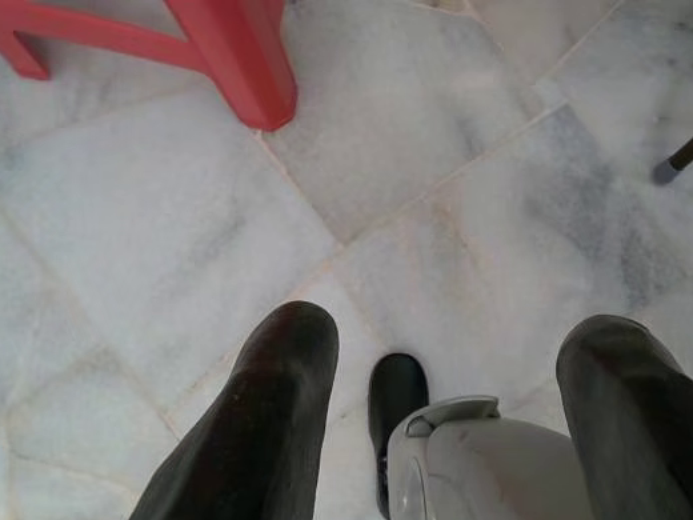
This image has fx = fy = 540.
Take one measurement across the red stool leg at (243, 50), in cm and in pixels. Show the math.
Physical size ≈ 8.2 cm
Opposite edges: (209, 71), (279, 29)
Size in pixels = √((279 - 209)² + (71 - 29)²) = 82 px
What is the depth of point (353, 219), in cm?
64.4
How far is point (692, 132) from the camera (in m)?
0.674
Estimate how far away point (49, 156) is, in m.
0.637
